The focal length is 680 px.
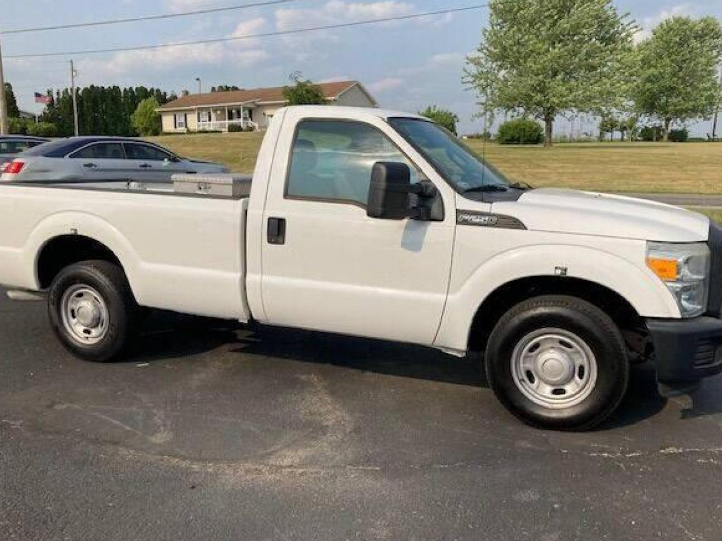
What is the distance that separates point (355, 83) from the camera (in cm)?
6533

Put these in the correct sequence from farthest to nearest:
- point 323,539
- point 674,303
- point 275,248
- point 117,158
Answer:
point 117,158
point 275,248
point 674,303
point 323,539

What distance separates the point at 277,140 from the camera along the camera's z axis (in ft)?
15.2

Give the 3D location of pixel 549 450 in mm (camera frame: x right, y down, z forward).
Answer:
(1080, 1031, 3895)

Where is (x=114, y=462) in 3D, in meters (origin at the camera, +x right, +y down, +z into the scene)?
(-1.35, 1.05, 3.71)

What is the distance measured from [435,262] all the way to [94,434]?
229cm

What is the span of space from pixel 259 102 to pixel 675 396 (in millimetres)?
67594

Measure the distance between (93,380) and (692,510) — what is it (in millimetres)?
3921

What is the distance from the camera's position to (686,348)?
12.3 ft

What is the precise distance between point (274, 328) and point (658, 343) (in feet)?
11.6

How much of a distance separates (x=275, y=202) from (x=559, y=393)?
2180 mm

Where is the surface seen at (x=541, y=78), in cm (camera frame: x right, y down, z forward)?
(1259, -1338, 4751)

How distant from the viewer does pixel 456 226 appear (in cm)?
415

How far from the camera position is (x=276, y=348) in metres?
5.74

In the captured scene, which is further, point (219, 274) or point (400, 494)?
point (219, 274)

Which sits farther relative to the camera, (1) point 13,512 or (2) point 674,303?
(2) point 674,303

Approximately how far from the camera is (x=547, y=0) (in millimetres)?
47761

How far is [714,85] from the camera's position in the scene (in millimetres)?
73002

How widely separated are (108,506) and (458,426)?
2.05 m

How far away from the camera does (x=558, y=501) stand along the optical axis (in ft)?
11.0

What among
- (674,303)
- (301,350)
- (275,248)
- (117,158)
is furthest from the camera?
(117,158)

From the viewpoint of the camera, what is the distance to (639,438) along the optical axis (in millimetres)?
4069
